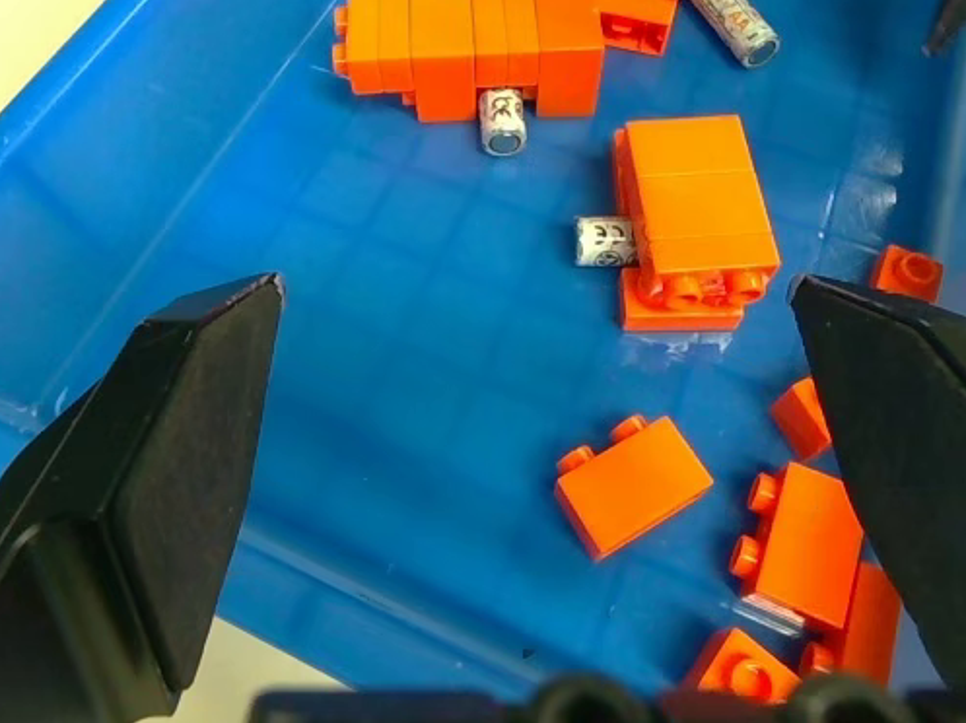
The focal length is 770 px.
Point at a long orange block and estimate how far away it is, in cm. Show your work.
Location: (568, 26)
Edge pixels: (541, 47), (603, 45)
Size in pixels = √((603 - 541)² + (47 - 45)²) = 62 px
Real size ≈ 1.7 cm
Depth = focal length × real size / size in pixels = 770 × 1.7 / 62 = 21.1 cm
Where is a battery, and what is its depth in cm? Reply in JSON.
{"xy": [751, 37], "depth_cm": 22.8}
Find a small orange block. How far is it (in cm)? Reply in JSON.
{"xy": [906, 271], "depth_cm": 18.9}
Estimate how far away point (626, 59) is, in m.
0.240
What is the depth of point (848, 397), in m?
0.087
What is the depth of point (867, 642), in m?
0.147
